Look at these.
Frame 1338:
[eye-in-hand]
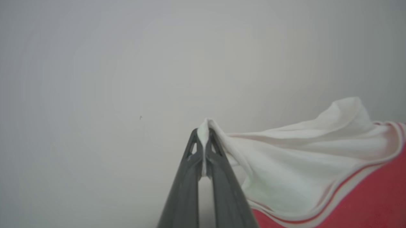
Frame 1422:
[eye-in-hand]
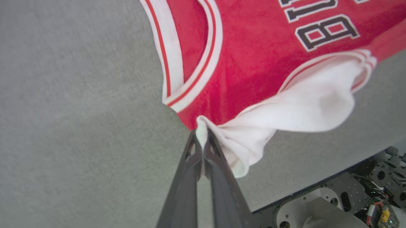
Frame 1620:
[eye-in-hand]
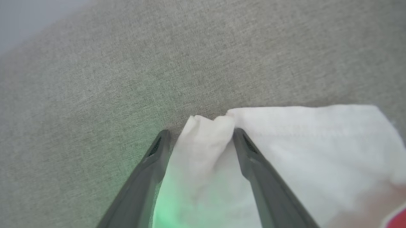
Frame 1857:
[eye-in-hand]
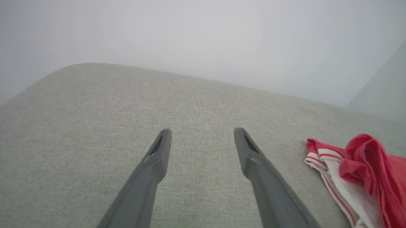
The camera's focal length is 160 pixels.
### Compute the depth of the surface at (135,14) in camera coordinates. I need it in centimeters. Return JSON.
{"answer_cm": 43.9}

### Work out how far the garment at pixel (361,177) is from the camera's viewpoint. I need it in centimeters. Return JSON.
{"answer_cm": 18.4}

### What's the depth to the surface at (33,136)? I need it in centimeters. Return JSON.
{"answer_cm": 19.3}

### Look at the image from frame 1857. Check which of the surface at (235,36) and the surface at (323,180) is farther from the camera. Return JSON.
{"answer": "surface at (235,36)"}

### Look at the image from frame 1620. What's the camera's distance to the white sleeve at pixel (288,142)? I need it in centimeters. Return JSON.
{"answer_cm": 10.6}

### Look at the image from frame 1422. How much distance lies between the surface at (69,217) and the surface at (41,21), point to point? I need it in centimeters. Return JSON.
{"answer_cm": 21.2}

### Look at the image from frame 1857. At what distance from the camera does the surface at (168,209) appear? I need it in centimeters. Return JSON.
{"answer_cm": 15.7}

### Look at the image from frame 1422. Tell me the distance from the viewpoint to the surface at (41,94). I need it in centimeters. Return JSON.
{"answer_cm": 15.3}

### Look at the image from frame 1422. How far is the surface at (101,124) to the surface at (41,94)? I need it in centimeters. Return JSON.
{"answer_cm": 7.1}

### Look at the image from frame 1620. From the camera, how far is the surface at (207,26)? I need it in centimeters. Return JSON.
{"answer_cm": 11.8}

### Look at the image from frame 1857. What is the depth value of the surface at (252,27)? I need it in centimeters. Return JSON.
{"answer_cm": 47.5}

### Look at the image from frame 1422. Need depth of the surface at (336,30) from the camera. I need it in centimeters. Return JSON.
{"answer_cm": 16.2}

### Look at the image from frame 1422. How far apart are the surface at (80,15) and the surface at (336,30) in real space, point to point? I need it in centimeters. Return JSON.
{"answer_cm": 27.4}

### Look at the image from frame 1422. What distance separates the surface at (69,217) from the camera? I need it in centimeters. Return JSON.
{"answer_cm": 16.2}

